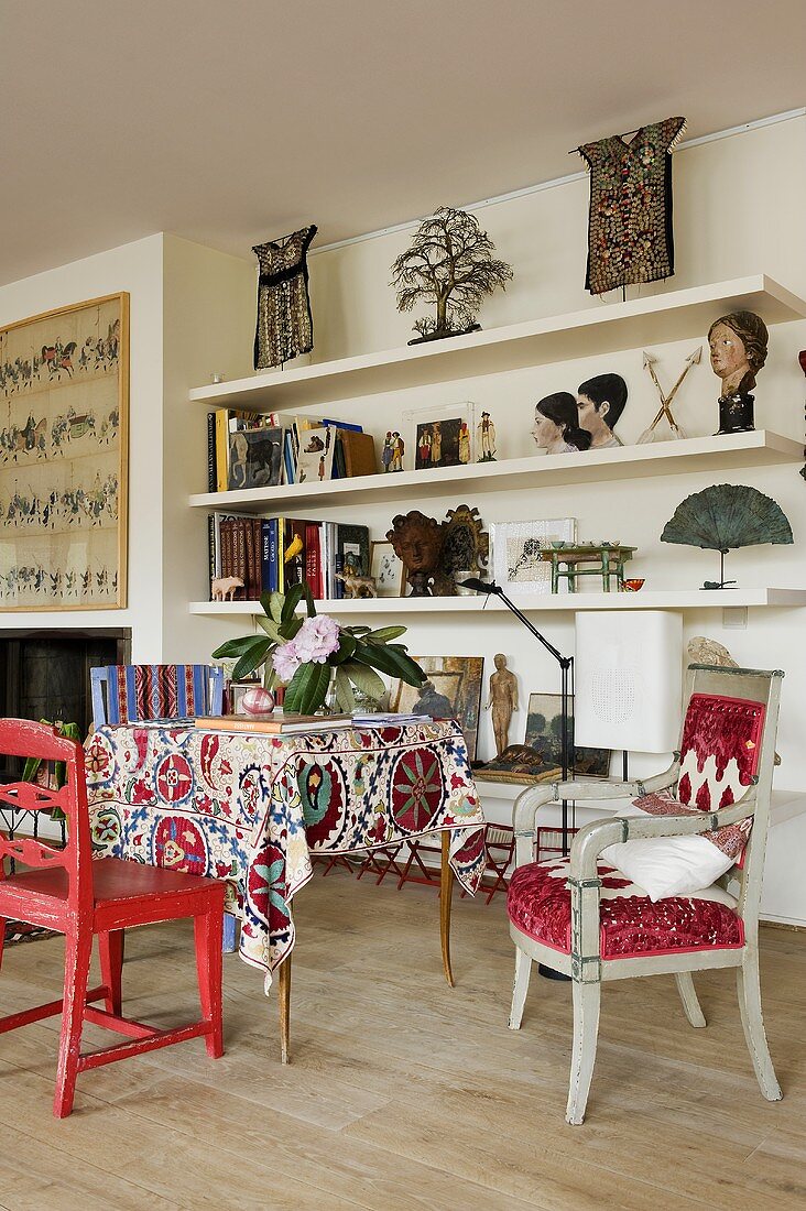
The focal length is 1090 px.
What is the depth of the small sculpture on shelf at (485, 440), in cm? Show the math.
Endpoints: (485, 411), (487, 462)
Actual size ≈ 19.7 cm
Size in the image = √((487 - 485)² + (462 - 411)²) = 51 px
Depth = focal length × actual size / size in the image = 1090 × 19.7 / 51 = 421.0 cm
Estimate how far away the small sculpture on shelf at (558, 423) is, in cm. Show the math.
Endpoints: (561, 391), (561, 453)
Actual size ≈ 23.6 cm
Size in the image = 453 - 391 = 62 px
Depth = focal length × actual size / size in the image = 1090 × 23.6 / 62 = 414.9 cm
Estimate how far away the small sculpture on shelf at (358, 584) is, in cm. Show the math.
Endpoints: (337, 578), (377, 593)
Actual size ≈ 17.9 cm
Size in the image = √((377 - 337)² + (593 - 578)²) = 43 px
Depth = focal length × actual size / size in the image = 1090 × 17.9 / 43 = 453.7 cm
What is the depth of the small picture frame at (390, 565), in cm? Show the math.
Endpoints: (383, 540), (391, 598)
Actual size ≈ 25.5 cm
Size in the image = √((391 - 383)² + (598 - 540)²) = 59 px
Depth = focal length × actual size / size in the image = 1090 × 25.5 / 59 = 471.1 cm
